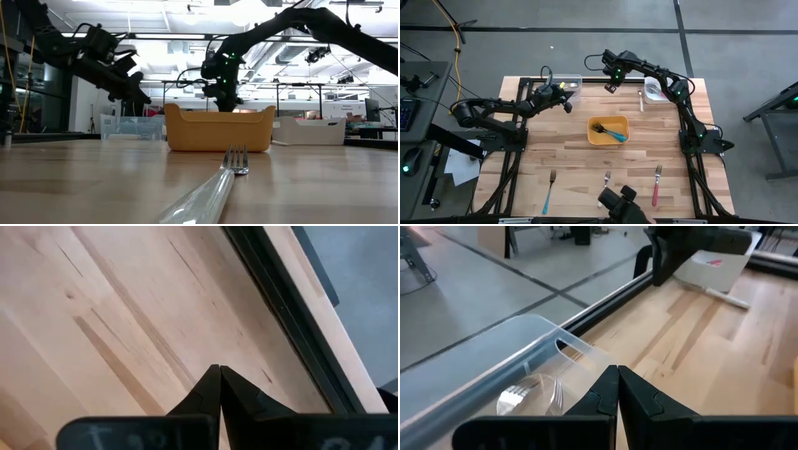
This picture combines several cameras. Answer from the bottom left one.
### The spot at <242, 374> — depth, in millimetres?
177 millimetres

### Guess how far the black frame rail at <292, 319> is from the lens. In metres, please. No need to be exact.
0.15 metres

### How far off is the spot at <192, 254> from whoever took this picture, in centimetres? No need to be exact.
16 centimetres

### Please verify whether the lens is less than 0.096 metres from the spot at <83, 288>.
no

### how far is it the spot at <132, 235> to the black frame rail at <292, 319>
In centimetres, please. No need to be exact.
14 centimetres

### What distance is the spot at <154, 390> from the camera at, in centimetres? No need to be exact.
18 centimetres

